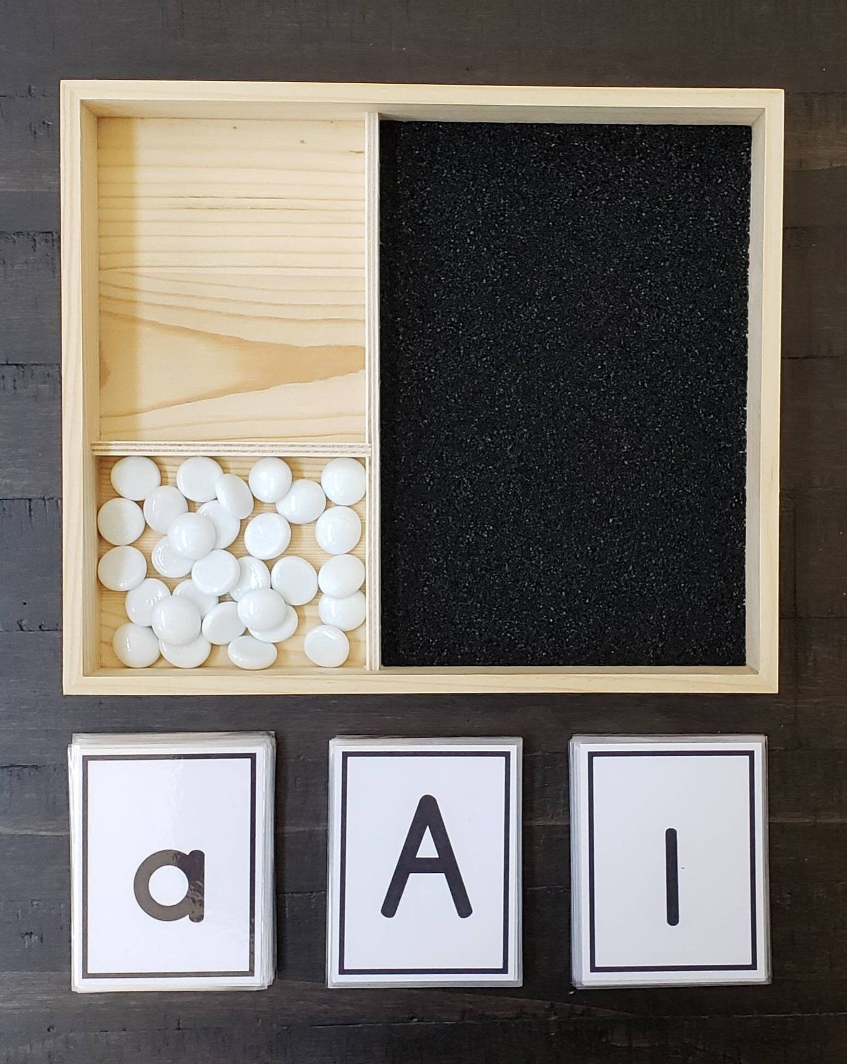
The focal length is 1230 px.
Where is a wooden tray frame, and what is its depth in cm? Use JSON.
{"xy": [402, 108], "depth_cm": 50.1}
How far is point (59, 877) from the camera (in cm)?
52.3
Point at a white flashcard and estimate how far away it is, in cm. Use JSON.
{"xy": [668, 861], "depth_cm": 51.8}
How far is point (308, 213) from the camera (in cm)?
51.7
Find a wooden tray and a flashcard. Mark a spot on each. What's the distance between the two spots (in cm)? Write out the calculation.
Wooden tray: at (301, 283), depth ≈ 51.8 cm
Flashcard: at (172, 861), depth ≈ 51.6 cm
Difference in the image plane ≈ 24.9 cm
Depth difference = 51.8 − 51.6 = 0.2 cm
Distance = √(difference in the image plane² + depth difference²) = √(24.9² + 0.2²) = 24.9 cm
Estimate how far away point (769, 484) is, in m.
0.509
